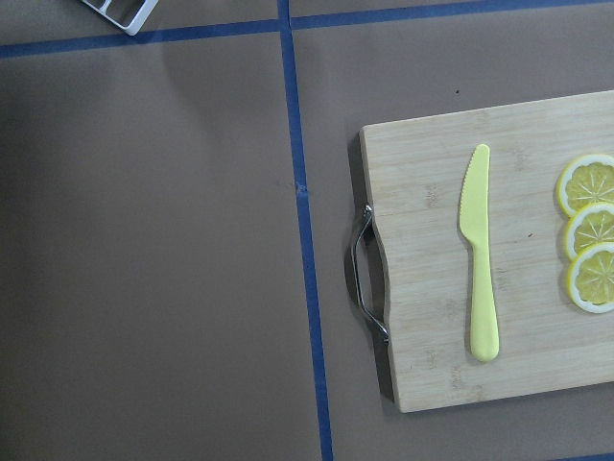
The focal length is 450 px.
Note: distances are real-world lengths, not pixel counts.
Operator: Distance of the spot at column 241, row 139 relative to the spot at column 101, row 430? Use a full sentence.
Robot: The spot at column 101, row 430 and the spot at column 241, row 139 sit about 0.270 metres from each other.
Operator: Camera-to-spot at column 31, row 230 range? Use a full sentence.
Robot: Along the camera's viewing axis, the spot at column 31, row 230 is 0.364 metres out.
Operator: Let me know the depth of the spot at column 557, row 302. Use a full sentence.
Robot: The distance from the camera to the spot at column 557, row 302 is 0.367 metres.
Operator: how far is the spot at column 142, row 167 from the spot at column 557, row 302 in real life
Use a full sentence.
Robot: distance from the spot at column 557, row 302 to the spot at column 142, row 167 is roughly 0.359 metres
Operator: What distance separates the spot at column 107, row 154 from the camera? Use a full sentence.
Robot: The z-distance from the camera to the spot at column 107, row 154 is 0.363 metres.
